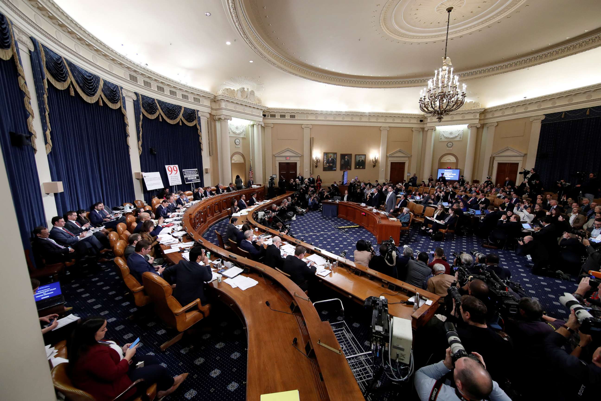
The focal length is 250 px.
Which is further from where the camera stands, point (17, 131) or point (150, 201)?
point (150, 201)

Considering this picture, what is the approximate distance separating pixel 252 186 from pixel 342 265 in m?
10.8

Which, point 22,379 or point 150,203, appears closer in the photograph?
point 22,379

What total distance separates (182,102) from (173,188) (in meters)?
3.78

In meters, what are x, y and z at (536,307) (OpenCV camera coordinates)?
(2.24, 1.01, 2.35)

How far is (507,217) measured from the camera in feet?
22.2

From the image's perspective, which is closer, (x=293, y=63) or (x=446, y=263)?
(x=446, y=263)

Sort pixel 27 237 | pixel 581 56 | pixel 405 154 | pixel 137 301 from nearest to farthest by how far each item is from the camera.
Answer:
pixel 137 301, pixel 27 237, pixel 581 56, pixel 405 154

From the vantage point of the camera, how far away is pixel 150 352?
3119mm

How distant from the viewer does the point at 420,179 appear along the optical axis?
17672 millimetres

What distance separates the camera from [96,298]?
422cm

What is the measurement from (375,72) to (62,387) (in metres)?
14.4

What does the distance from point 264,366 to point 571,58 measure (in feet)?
49.4

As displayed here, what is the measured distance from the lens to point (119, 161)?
814 cm

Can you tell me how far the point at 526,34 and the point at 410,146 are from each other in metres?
8.89

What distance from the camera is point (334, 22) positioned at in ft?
26.2

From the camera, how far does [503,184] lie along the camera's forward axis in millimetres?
14172

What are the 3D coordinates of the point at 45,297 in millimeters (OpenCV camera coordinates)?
(-2904, 1106, 2816)

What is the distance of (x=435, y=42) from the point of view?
9500 millimetres

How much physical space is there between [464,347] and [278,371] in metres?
1.66

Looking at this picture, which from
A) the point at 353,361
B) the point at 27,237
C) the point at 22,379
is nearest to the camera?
the point at 22,379

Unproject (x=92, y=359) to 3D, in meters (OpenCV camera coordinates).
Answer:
(-1.56, 1.19, 1.86)

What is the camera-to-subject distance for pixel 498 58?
427 inches
